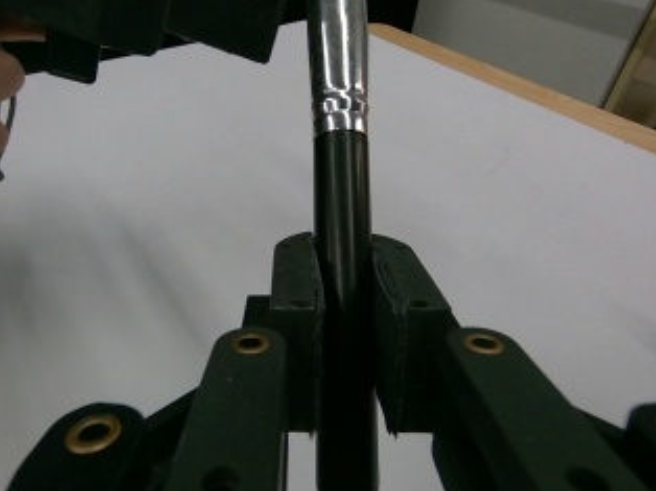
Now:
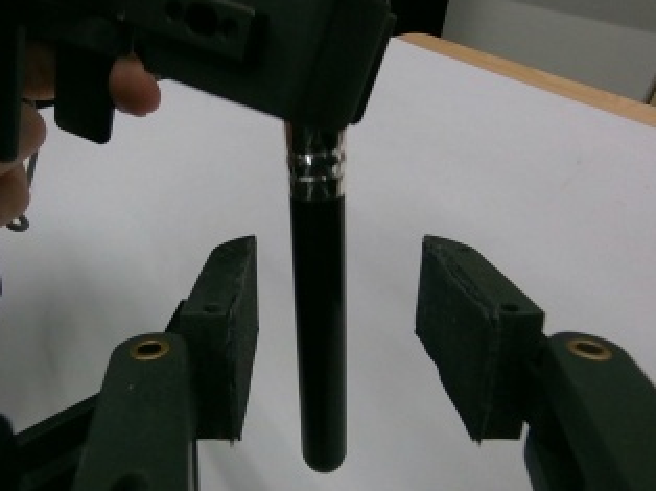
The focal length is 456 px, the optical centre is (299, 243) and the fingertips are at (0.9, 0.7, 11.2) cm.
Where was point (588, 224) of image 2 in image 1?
[505, 207]
